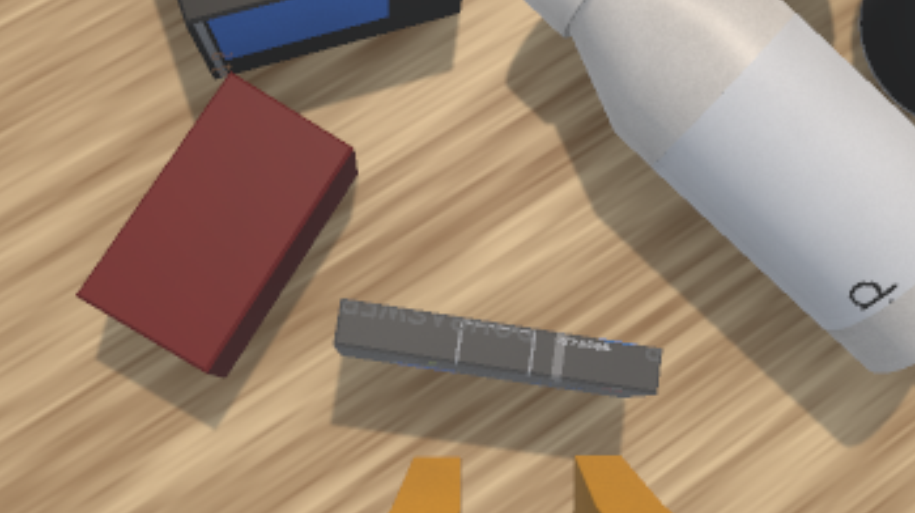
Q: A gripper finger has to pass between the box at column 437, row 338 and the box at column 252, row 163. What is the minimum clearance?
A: 16 mm
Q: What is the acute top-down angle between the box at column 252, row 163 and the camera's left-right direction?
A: 59 deg
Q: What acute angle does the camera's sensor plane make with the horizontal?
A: 12 deg
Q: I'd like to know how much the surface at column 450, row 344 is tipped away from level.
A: 1 deg
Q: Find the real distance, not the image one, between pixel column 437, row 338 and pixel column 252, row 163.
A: 56 mm
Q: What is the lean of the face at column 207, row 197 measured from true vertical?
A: 90 deg
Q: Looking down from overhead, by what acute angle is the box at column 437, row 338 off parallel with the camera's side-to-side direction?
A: 9 deg
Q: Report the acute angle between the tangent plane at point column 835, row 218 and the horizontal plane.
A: 37 deg
